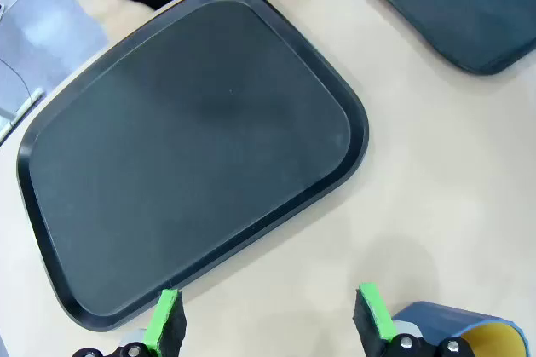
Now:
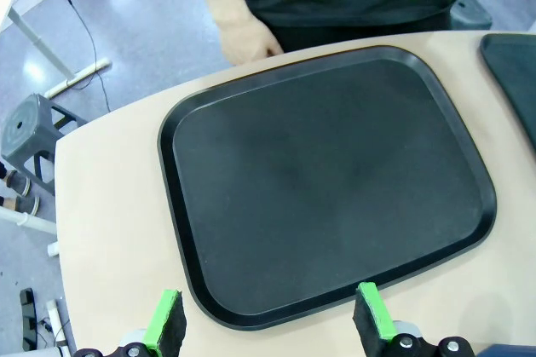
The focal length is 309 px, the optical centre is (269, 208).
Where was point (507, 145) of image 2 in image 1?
[382, 44]
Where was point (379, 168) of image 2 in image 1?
[202, 125]
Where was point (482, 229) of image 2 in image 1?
[352, 157]
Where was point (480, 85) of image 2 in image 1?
out of view
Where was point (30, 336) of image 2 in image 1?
out of view
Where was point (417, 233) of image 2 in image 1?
[260, 187]
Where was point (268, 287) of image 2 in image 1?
[118, 284]
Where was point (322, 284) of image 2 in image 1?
[164, 270]
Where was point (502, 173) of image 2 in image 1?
[379, 80]
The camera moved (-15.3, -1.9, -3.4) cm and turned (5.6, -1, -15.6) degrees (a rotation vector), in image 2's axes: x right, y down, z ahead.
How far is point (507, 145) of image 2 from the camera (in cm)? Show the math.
Same point in image 1: (382, 44)
Lens distortion: too large to triangulate
Depth: about 30.9 cm
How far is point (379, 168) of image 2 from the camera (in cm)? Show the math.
Same point in image 1: (202, 125)
Lens distortion: too large to triangulate
Depth: about 31.0 cm
